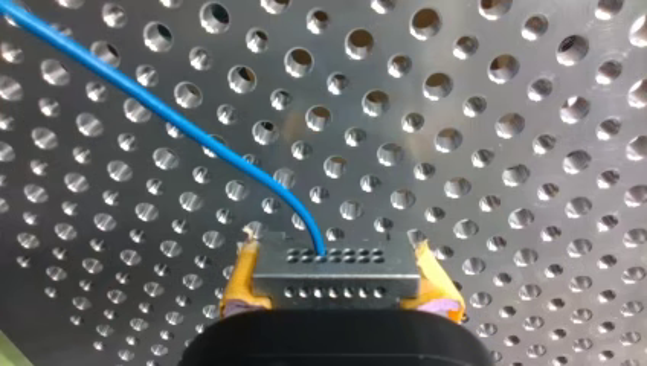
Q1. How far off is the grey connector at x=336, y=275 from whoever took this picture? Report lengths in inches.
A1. 4.3

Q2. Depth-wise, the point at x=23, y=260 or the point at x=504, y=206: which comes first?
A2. point at x=504, y=206

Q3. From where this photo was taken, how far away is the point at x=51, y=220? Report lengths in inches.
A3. 7.6

